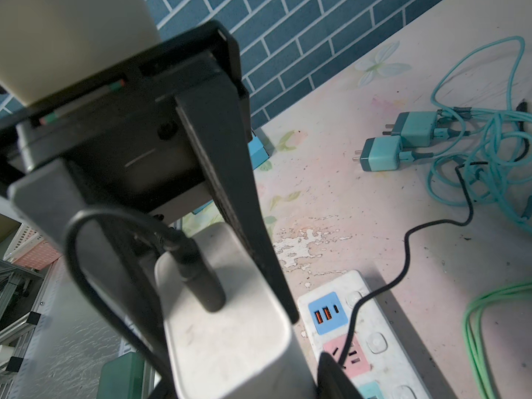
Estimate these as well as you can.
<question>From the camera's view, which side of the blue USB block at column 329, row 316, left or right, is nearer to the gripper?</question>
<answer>Left</answer>
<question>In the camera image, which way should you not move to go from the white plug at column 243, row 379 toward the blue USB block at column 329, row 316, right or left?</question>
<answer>Left</answer>
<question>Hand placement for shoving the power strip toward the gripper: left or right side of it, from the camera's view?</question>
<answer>Right</answer>
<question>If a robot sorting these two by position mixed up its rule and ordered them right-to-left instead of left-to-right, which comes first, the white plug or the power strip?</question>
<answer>The power strip</answer>
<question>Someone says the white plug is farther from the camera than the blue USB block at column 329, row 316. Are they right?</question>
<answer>No</answer>
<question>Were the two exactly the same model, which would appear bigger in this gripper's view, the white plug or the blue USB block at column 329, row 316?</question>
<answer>The white plug</answer>
